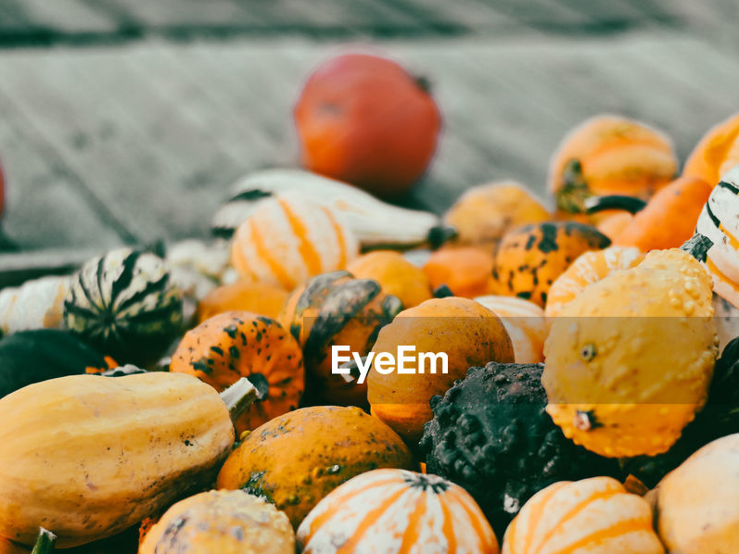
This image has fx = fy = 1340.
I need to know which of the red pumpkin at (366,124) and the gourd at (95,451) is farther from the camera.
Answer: That would be the red pumpkin.
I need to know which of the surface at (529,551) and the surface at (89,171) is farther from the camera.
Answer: That would be the surface at (89,171).
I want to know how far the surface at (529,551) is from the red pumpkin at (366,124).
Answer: approx 66.1 cm
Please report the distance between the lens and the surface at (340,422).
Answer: I'd estimate 65.0 cm.
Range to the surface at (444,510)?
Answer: I'd say 58.6 cm.
